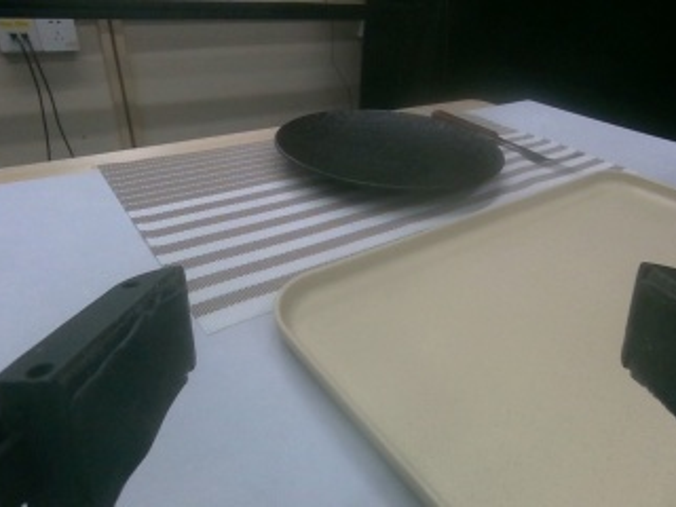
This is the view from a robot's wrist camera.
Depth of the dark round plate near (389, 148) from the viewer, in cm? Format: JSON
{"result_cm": 45.4}
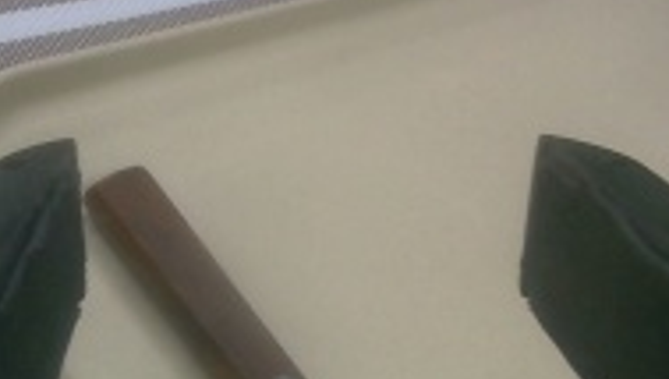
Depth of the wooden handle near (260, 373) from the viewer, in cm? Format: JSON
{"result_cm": 16.1}
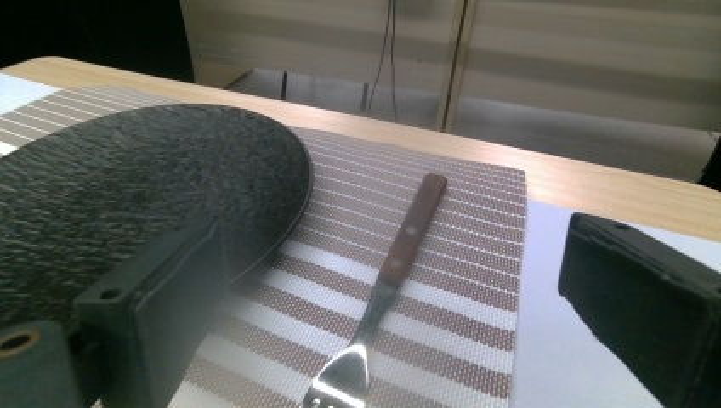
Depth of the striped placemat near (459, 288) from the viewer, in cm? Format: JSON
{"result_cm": 19.6}
